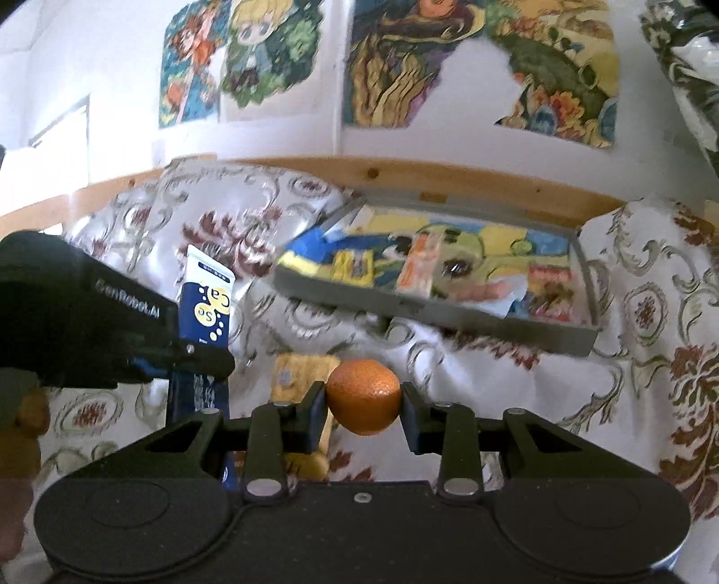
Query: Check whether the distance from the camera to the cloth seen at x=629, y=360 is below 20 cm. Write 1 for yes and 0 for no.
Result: 0
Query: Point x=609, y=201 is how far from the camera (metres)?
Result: about 0.431 m
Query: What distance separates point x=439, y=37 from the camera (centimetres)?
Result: about 45.1 cm
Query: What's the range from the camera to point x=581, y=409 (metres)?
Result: about 0.229 m
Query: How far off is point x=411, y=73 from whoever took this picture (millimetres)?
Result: about 499 mm
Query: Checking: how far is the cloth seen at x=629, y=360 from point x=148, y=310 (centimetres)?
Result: about 36.2 cm
